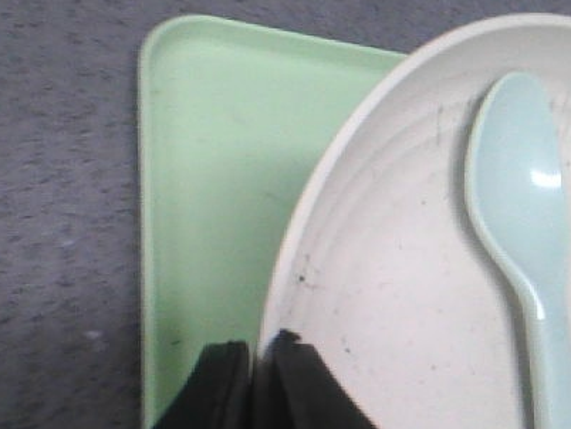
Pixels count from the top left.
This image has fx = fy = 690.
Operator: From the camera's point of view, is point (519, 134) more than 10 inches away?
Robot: no
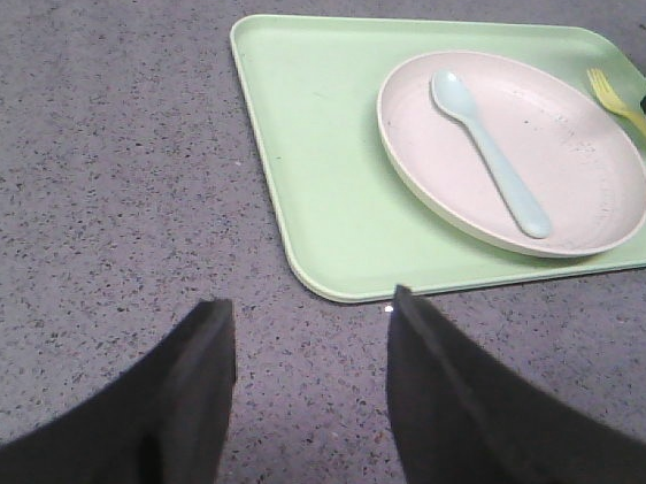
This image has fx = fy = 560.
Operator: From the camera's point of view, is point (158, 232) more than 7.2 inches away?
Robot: yes
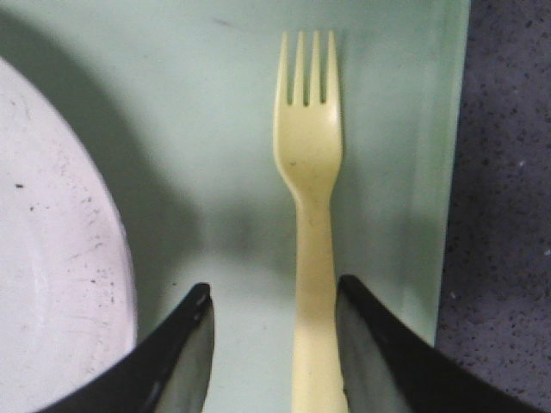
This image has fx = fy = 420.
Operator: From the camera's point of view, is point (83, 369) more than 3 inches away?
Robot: yes
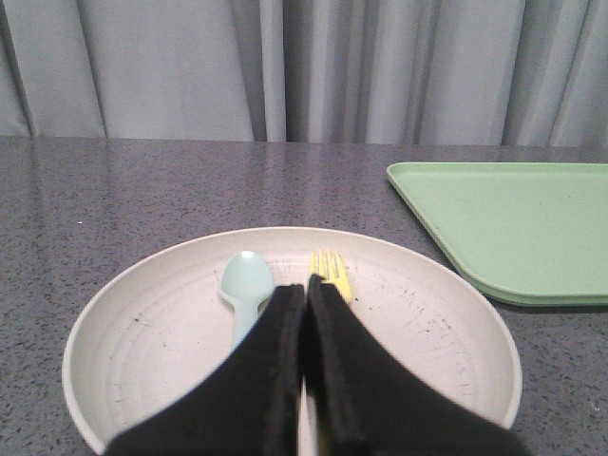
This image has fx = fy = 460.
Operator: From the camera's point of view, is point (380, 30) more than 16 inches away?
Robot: yes
